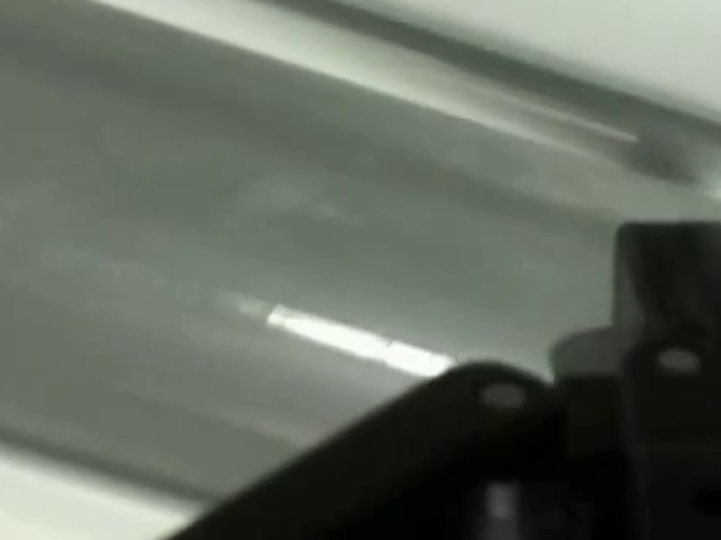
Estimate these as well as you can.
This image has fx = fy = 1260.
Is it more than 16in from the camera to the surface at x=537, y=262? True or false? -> false
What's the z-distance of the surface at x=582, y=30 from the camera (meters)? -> The surface at x=582, y=30 sits 0.241m from the camera.
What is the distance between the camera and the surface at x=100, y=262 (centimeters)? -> Seen from the camera, the surface at x=100, y=262 lies at a depth of 27.7cm.
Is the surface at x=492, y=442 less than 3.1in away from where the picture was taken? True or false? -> false
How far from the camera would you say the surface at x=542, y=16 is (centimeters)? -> The surface at x=542, y=16 appears at a camera distance of 24.2cm.
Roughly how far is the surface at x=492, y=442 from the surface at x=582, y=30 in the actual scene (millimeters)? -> The estimated distance from the surface at x=582, y=30 to the surface at x=492, y=442 is 143mm.
